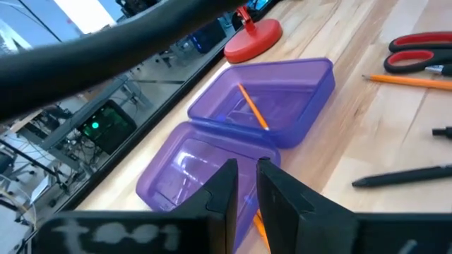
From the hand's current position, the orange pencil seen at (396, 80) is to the right.
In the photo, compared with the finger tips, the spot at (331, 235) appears lower.
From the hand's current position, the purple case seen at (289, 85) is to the right.
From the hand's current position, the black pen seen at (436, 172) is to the right.
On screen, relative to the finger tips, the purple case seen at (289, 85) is higher.
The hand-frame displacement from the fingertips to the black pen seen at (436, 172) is 15.5 cm to the right, 3.7 cm down and 6.0 cm forward.
